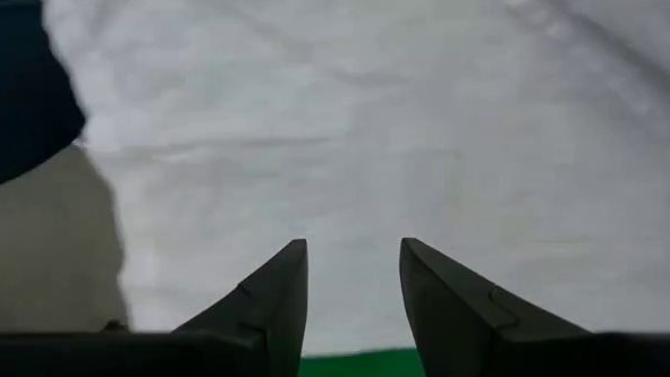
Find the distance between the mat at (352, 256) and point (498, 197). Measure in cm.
7.3 centimetres
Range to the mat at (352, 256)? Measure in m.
0.182 metres
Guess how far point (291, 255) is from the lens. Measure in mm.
89 millimetres
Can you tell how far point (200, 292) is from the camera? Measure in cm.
19.4 centimetres
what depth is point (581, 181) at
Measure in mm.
161 millimetres
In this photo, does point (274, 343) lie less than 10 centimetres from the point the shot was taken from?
yes
